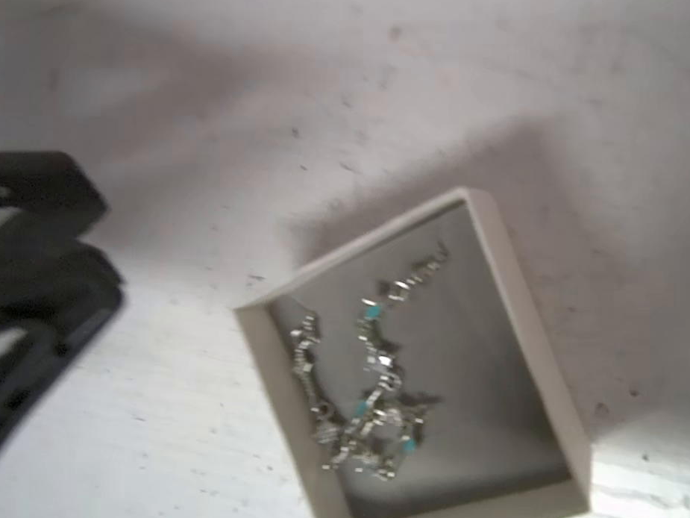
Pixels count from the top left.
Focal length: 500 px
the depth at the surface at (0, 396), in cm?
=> Its depth is about 10.1 centimetres.
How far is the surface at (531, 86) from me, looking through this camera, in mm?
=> Estimated at 126 millimetres.
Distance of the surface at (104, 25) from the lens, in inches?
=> Roughly 7.5 inches from the viewpoint.
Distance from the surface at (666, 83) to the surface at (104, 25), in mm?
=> Straight line: 179 millimetres.
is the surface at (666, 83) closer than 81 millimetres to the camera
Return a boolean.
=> false
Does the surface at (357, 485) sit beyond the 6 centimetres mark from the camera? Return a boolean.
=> true
